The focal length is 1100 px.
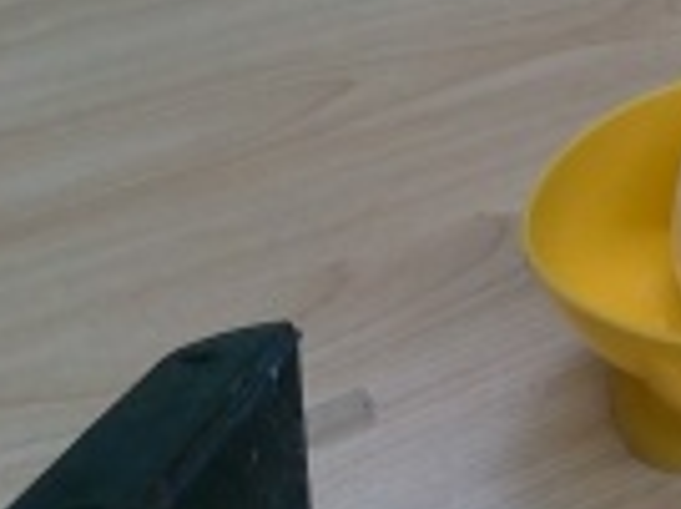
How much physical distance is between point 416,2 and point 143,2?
78mm

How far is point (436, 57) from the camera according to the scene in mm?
318

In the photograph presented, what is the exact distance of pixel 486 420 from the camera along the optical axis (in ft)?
0.795

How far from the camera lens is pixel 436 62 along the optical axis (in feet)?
1.040

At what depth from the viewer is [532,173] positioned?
288 millimetres

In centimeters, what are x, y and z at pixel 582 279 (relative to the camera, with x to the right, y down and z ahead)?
(4.9, 0.5, 21.9)

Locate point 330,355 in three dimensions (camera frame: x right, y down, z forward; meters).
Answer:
(-0.001, 0.023, 0.257)

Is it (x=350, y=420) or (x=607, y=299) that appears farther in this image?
(x=350, y=420)

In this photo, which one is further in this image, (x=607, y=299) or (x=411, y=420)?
(x=411, y=420)

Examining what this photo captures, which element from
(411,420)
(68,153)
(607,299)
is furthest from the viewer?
(68,153)

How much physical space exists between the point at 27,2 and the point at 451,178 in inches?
5.46

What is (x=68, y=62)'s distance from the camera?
32.7cm

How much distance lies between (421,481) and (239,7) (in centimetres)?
16.5

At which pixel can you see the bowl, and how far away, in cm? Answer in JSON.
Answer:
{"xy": [612, 244], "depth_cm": 22.5}

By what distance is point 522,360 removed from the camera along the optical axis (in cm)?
25.2

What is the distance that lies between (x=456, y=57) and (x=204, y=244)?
0.303 feet

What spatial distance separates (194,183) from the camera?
29.5 cm

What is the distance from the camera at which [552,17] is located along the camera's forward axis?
32.6 centimetres
